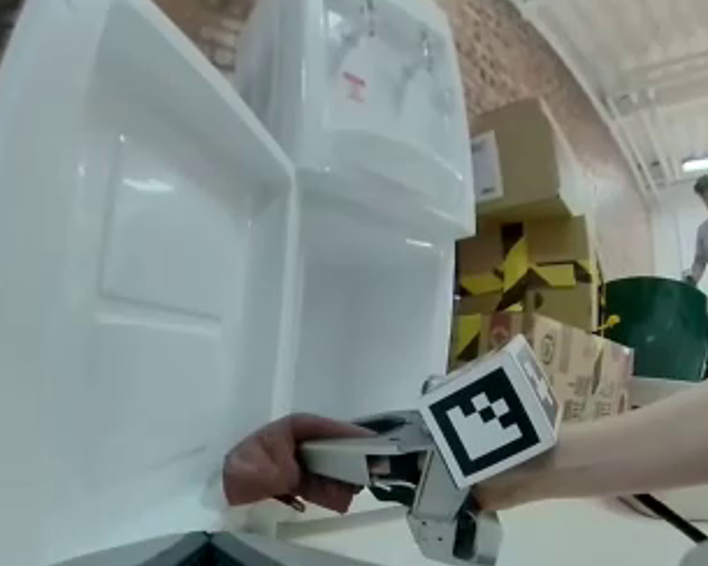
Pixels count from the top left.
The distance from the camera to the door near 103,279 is 162 mm.
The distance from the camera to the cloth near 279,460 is 275 mm.
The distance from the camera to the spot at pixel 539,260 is 845 mm.
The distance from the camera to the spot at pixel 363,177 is 413 mm.
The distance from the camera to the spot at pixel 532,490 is 235 mm.
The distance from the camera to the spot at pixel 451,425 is 222 mm.
